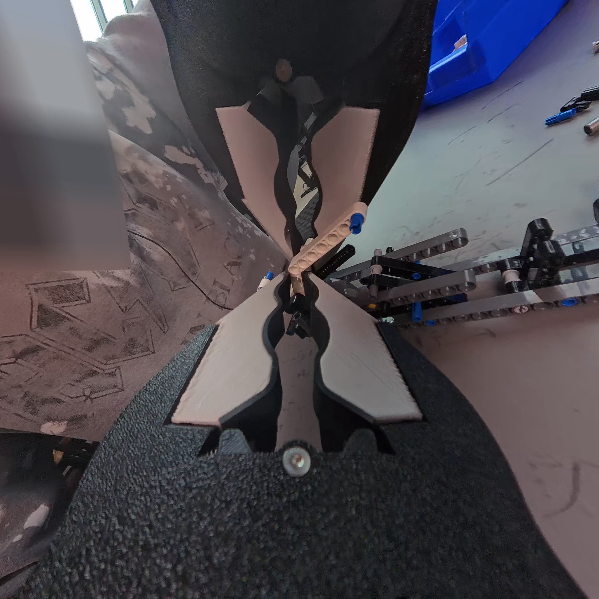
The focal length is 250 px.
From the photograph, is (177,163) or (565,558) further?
(177,163)

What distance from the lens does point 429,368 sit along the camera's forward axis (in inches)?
3.05

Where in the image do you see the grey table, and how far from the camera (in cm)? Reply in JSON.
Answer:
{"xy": [486, 178], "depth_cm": 20.3}

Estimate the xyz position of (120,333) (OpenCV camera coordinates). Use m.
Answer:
(-0.186, 0.035, 0.261)

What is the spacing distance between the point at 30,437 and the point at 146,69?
0.393m

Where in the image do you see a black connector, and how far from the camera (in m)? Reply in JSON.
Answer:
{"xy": [296, 321], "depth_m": 0.167}

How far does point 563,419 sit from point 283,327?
0.115m

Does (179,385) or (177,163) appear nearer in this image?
(179,385)

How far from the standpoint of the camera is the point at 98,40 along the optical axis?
262 millimetres

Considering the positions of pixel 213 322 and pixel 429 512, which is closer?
pixel 429 512

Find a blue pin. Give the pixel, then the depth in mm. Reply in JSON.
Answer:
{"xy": [356, 223], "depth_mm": 105}

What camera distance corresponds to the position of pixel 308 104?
0.122 meters

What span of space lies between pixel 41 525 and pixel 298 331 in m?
0.259

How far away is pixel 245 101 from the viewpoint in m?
0.098

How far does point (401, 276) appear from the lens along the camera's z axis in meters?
0.155

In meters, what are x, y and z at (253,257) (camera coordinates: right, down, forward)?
(-0.069, -0.063, 0.375)

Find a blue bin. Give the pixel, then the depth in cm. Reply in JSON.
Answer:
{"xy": [486, 48], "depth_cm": 26.0}

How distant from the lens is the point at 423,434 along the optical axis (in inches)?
2.38

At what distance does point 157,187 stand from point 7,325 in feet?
0.636

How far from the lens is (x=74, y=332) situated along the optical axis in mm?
237

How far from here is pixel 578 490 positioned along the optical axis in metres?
0.084
